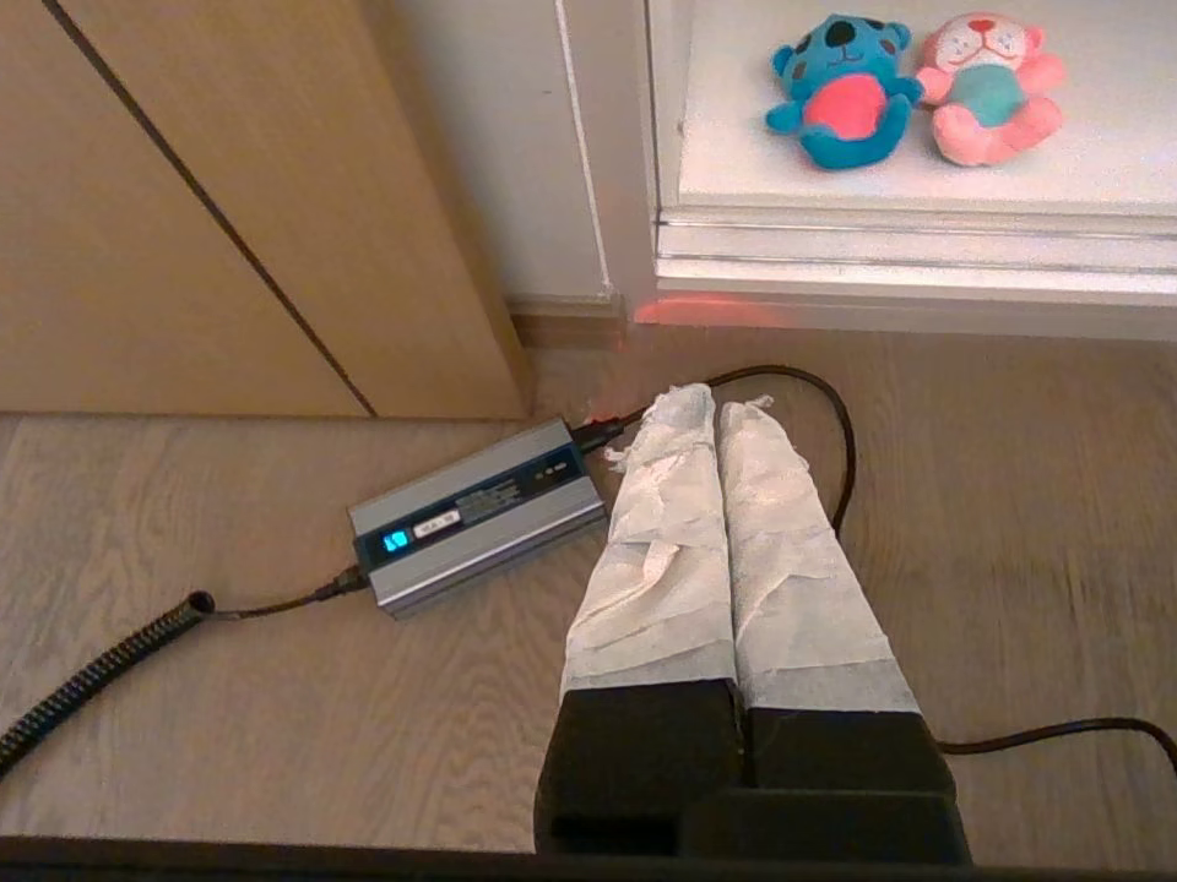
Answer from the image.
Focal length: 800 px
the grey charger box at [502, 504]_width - 11 cm
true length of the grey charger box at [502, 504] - 22 cm
